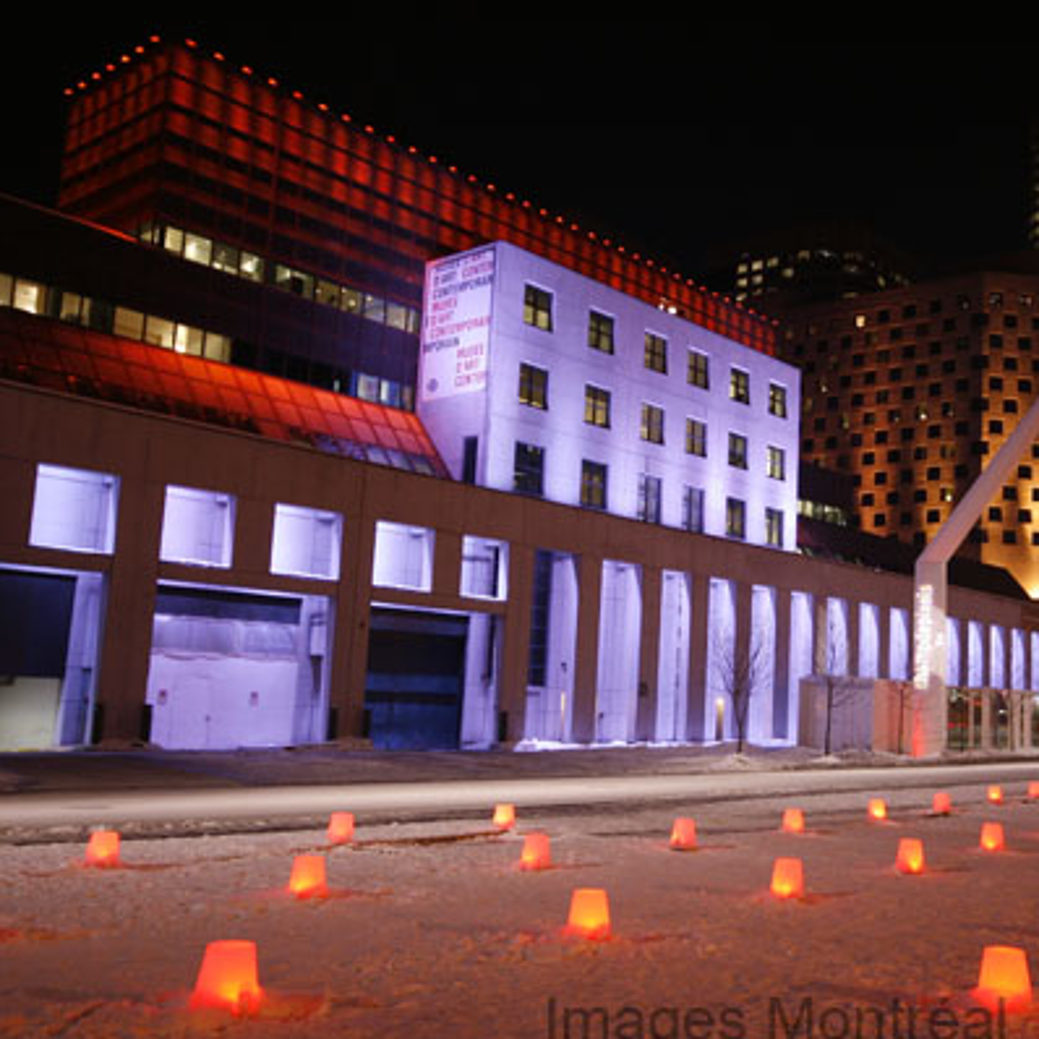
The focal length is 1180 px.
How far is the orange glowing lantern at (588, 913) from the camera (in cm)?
864.1
